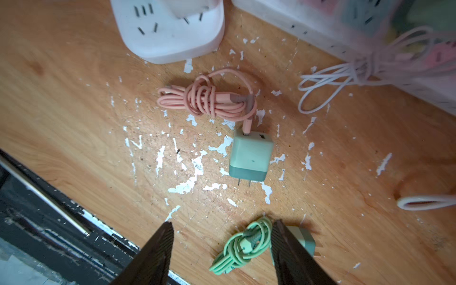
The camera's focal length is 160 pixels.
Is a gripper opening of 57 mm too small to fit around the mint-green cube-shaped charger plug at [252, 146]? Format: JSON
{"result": false}

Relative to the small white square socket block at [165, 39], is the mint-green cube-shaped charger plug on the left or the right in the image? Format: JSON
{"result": "right"}

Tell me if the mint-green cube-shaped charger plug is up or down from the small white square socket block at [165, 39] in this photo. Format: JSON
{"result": "down"}

